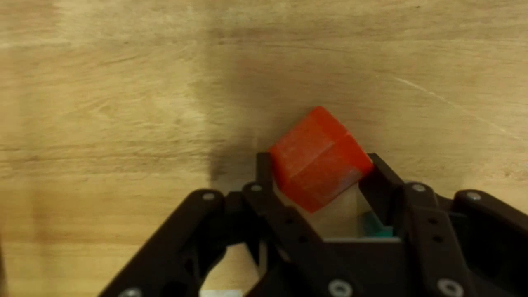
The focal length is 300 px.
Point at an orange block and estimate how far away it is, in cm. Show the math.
Pixel: (317, 144)
Edges: (279, 188), (350, 133)
Size in pixels = sqrt((350 - 279)^2 + (188 - 133)^2) = 90 px
Real size ≈ 4.3 cm
Distance from the camera = focal length * real size / size in pixels = 300 * 4.3 / 90 = 14.3 cm
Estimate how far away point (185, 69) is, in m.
0.17
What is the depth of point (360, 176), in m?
0.15
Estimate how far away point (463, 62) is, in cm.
15.9
